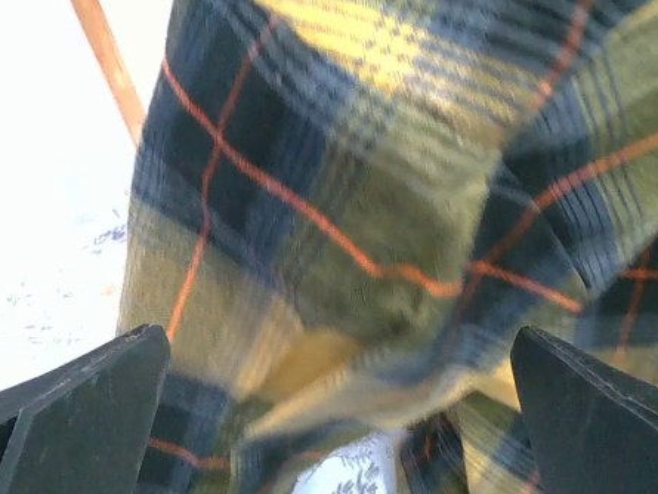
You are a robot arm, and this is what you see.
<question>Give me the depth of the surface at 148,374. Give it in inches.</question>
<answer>The camera is 5.4 inches from the surface at 148,374.</answer>
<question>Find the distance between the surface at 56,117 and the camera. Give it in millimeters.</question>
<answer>It's roughly 631 millimeters from the lens.</answer>
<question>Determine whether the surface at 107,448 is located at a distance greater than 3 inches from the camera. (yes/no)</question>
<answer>yes</answer>
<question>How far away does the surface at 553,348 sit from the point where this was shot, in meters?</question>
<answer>I'd estimate 0.123 meters.</answer>
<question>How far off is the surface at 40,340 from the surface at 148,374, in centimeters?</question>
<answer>Estimated: 49.6 centimeters.</answer>
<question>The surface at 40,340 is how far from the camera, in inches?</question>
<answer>It's about 22.4 inches away.</answer>
